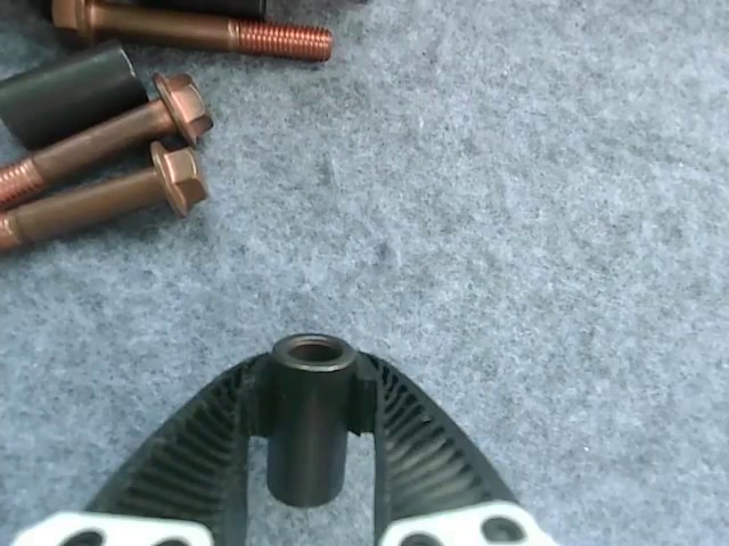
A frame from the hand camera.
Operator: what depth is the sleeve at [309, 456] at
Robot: 10.8 centimetres
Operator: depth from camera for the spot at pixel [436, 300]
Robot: 14.6 centimetres
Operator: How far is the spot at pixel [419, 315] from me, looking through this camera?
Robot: 14.5 centimetres
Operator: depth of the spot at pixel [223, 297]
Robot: 13.8 centimetres
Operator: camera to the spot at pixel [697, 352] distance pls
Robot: 15.4 centimetres
